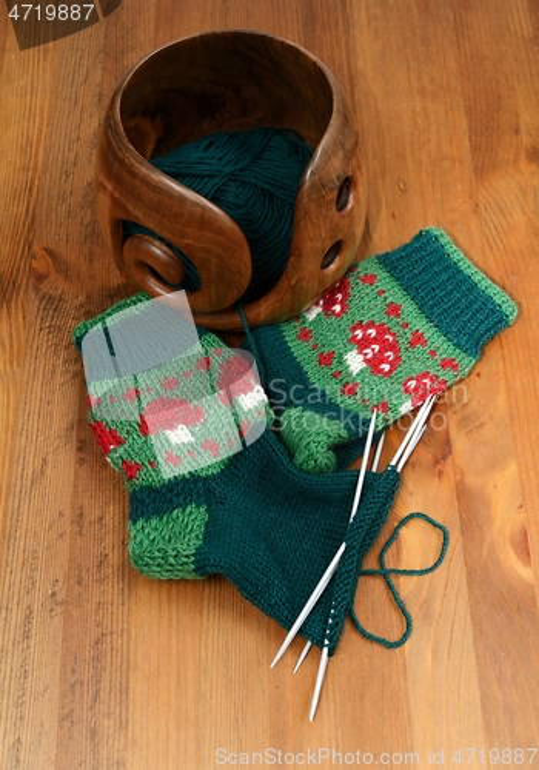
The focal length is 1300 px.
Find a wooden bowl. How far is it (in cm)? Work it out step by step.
Pixel: (191, 219)
Endpoints: (200, 34), (256, 324)
Apparent size = √((256 − 200)² + (324 − 34)²) = 295 px
Real size ≈ 16.6 cm
Distance from the camera = focal length × real size ÷ apparent size = 1300 × 16.6 ÷ 295 = 73.2 cm
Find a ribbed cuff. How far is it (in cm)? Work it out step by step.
Pixel: (450, 290)
Endpoints: (404, 245), (496, 333)
Apparent size = √((496 − 404)² + (333 − 245)²) = 127 px
Real size ≈ 7.4 cm
Distance from the camera = focal length × real size ÷ apparent size = 1300 × 7.4 ÷ 127 = 75.7 cm
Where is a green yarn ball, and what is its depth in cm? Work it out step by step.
Pixel: (242, 194)
Endpoints: (233, 131), (257, 297)
Apparent size = √((257 − 233)² + (297 − 131)²) = 168 px
Real size ≈ 9.7 cm
Distance from the camera = focal length × real size ÷ apparent size = 1300 × 9.7 ÷ 168 = 75.1 cm
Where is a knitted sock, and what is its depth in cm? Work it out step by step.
Pixel: (216, 478)
Endpoints: (83, 324), (348, 610)
Apparent size = √((348 − 83)² + (610 − 324)²) = 390 px
Real size ≈ 21.6 cm
Distance from the camera = focal length × real size ÷ apparent size = 1300 × 21.6 ÷ 390 = 72.0 cm
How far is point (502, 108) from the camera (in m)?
0.830
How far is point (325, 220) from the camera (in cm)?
70.1
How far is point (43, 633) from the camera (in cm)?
70.3
